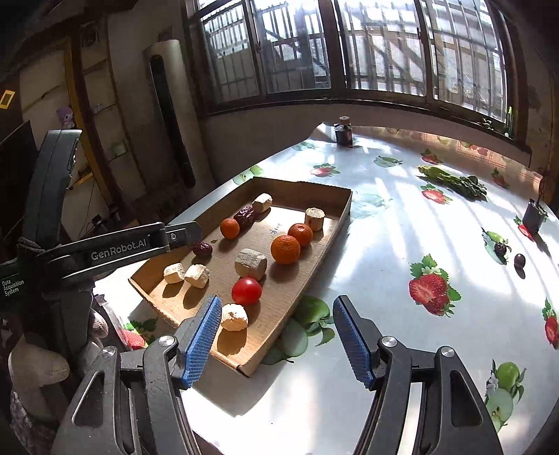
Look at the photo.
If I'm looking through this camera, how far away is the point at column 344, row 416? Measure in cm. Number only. 12.6
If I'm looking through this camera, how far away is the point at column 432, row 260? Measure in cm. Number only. 23.1
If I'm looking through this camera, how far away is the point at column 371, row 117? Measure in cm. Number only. 104.9
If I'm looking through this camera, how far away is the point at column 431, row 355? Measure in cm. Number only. 6.3
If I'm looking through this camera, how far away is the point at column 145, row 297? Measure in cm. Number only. 20.2
